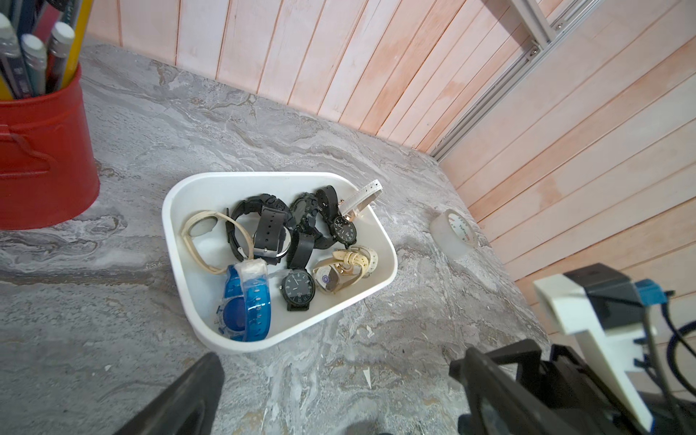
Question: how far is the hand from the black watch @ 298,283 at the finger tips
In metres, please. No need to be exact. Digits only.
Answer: 0.19

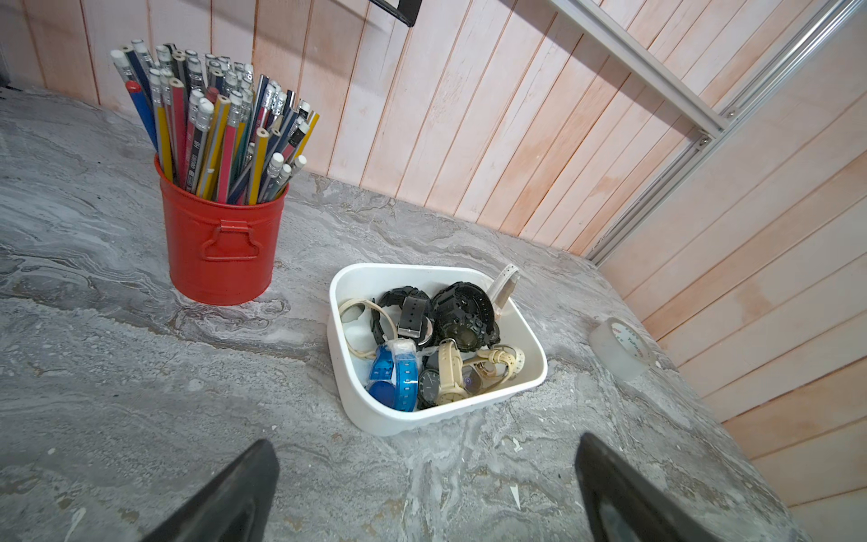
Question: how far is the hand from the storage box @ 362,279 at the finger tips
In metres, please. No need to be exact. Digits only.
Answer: 0.25

